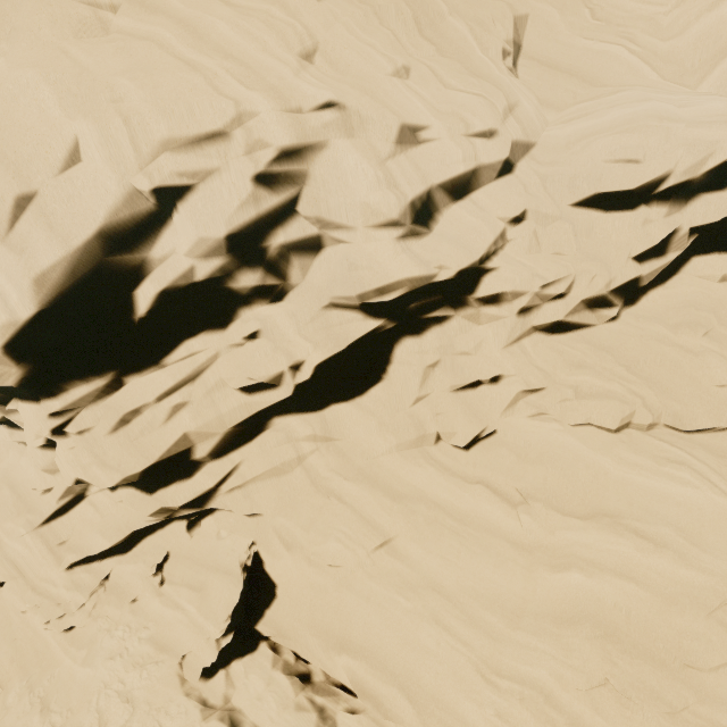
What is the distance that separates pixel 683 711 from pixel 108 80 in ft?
58.9

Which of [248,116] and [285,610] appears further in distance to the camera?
[285,610]

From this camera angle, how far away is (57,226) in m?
7.40

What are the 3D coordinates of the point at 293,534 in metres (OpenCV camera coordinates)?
(-2.16, 5.28, 11.23)

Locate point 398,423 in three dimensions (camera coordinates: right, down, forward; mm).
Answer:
(1073, 1847, 11258)

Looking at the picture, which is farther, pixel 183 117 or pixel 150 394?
pixel 150 394

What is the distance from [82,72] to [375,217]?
645cm

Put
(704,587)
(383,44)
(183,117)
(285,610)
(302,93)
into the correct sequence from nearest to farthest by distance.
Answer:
(183,117) → (302,93) → (704,587) → (383,44) → (285,610)

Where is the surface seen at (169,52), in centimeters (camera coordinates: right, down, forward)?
(-400, -641, 750)

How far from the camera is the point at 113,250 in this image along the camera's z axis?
26.1 feet

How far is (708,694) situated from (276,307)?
44.1ft

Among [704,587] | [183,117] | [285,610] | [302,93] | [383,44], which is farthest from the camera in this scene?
[285,610]

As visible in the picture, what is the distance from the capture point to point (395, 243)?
8.90 m

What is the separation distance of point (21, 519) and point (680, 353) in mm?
22668

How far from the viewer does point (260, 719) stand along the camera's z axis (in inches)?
388

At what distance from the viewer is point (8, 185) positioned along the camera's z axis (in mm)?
7094

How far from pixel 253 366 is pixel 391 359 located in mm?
3891

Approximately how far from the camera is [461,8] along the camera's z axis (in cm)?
1096

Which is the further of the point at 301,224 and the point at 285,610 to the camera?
the point at 285,610

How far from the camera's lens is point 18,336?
8148 millimetres

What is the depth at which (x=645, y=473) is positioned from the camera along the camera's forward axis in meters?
9.80

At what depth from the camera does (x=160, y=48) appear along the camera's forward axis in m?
7.49

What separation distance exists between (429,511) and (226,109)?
37.0 feet
